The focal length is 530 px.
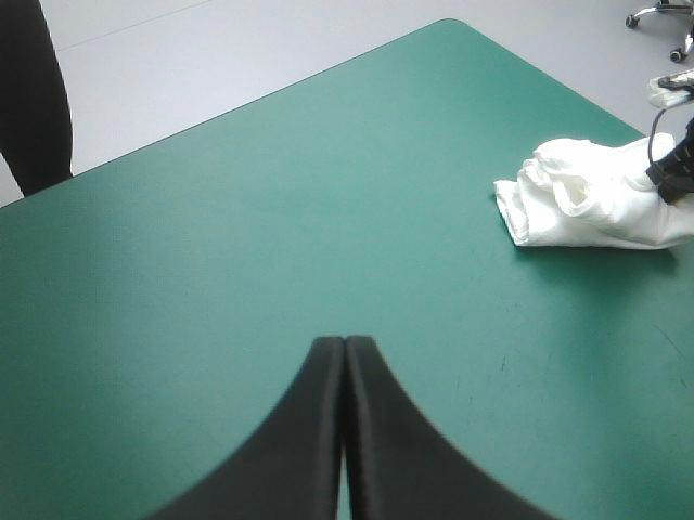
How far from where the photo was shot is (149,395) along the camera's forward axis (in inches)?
20.59

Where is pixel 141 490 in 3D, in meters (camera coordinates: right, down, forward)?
(-0.174, 0.224, 0.471)

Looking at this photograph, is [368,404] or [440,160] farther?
[440,160]

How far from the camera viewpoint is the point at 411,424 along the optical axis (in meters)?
0.082

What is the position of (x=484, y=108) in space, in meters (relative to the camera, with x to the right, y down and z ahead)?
(0.215, -0.190, 0.818)

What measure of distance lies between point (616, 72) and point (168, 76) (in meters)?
1.626

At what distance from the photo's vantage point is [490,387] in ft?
1.772

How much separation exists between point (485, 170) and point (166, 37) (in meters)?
1.684

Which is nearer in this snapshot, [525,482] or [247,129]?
[525,482]

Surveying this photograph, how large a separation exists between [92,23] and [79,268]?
179.8 cm

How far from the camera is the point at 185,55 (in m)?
1.962

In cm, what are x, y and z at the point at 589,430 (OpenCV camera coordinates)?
(23.5, 18.9, 51.6)

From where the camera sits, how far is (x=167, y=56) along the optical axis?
1.953 meters

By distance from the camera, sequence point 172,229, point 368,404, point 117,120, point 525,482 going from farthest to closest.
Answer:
point 117,120 → point 172,229 → point 525,482 → point 368,404

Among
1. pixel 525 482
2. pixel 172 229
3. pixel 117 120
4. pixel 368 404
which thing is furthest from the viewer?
pixel 117 120

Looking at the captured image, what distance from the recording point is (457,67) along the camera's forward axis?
882 mm

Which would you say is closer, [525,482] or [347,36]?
[525,482]

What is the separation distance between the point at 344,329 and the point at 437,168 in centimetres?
28.2

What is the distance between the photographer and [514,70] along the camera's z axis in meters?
0.880

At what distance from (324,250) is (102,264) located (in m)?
0.254

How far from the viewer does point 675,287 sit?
624mm

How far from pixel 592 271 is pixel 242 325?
16.08 inches

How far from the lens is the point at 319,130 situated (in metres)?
0.774
